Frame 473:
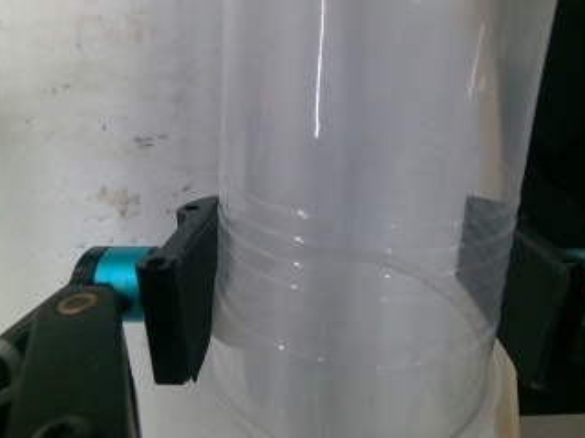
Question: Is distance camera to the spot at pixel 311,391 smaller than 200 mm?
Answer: yes

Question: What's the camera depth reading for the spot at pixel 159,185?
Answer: That's 195 mm.

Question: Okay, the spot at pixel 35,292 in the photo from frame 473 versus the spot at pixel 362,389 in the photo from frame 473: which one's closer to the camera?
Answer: I'd say the spot at pixel 362,389 in the photo from frame 473.

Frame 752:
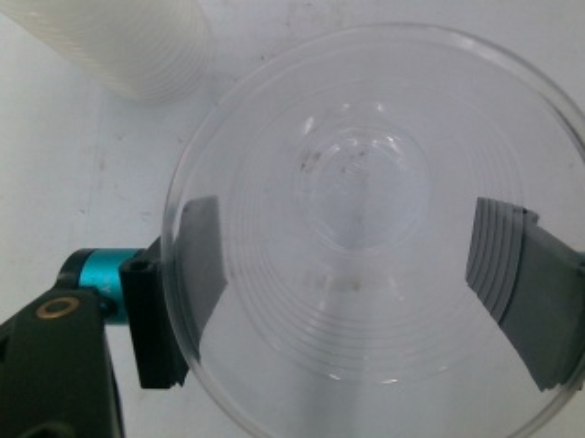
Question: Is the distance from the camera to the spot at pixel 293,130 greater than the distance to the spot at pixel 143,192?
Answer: no

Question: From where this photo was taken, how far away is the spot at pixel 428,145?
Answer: The depth is 139 mm.

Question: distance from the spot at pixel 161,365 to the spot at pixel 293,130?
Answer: Just about 94 mm.

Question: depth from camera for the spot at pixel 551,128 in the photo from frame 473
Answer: I'd say 308 mm.

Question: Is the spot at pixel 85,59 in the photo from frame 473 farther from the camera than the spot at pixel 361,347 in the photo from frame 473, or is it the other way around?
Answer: The spot at pixel 85,59 in the photo from frame 473.

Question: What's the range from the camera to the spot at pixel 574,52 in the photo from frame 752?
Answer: It's about 209 mm away.

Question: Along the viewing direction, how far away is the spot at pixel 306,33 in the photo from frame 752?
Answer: Roughly 229 mm from the viewpoint.

